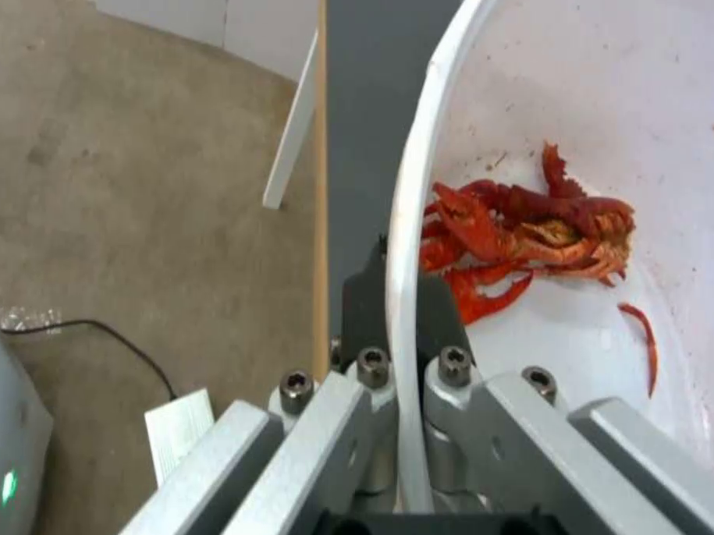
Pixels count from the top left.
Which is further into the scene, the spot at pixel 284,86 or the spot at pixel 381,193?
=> The spot at pixel 284,86
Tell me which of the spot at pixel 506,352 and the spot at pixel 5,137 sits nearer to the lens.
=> The spot at pixel 506,352
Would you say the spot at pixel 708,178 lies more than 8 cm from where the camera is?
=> Yes
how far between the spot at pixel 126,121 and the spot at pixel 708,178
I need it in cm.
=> 133.6 cm
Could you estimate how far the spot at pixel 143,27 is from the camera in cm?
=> 131.4 cm
